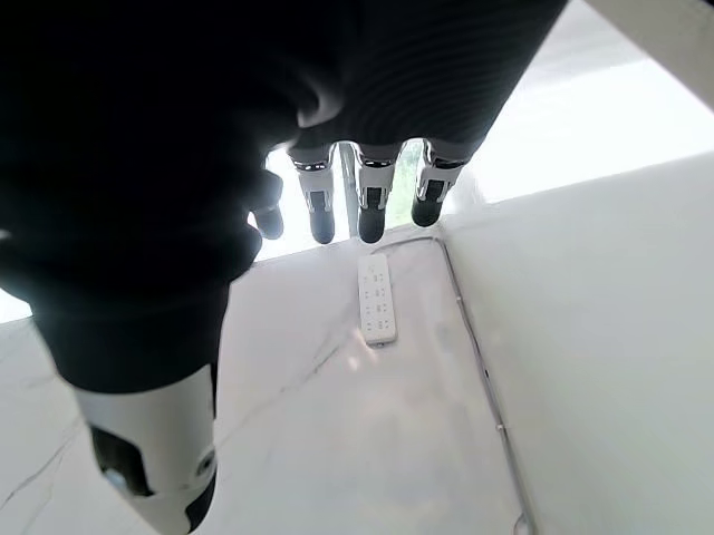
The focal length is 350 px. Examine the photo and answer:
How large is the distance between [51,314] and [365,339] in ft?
2.162

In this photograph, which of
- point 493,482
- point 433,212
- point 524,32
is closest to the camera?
point 524,32

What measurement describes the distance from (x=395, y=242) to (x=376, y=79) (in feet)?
2.387

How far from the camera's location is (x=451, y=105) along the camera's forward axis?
0.257 feet

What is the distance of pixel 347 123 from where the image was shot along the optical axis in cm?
8.2

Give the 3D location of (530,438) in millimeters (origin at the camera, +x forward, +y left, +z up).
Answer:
(486, -263, -210)

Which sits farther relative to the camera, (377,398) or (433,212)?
(377,398)

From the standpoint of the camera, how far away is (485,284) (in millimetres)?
628

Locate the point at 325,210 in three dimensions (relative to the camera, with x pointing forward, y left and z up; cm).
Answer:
(17.6, 0.7, 3.8)

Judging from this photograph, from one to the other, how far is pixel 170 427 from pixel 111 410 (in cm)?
1.0

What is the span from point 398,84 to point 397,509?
2.029 feet

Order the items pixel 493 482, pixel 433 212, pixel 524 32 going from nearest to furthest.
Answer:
1. pixel 524 32
2. pixel 433 212
3. pixel 493 482

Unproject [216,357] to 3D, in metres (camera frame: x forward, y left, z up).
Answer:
(0.073, 0.025, -0.015)

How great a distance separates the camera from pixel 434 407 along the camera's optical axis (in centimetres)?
62.0

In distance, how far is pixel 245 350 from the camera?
28.13 inches

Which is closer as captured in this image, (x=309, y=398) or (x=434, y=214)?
(x=434, y=214)

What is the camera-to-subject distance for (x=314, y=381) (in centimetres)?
66.8

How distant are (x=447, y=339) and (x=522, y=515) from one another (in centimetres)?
28.6

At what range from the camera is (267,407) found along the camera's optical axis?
25.84 inches

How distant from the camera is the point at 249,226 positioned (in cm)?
6.7

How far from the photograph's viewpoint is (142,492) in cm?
7.1

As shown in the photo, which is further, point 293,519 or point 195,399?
point 293,519

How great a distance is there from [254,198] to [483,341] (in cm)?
65.4
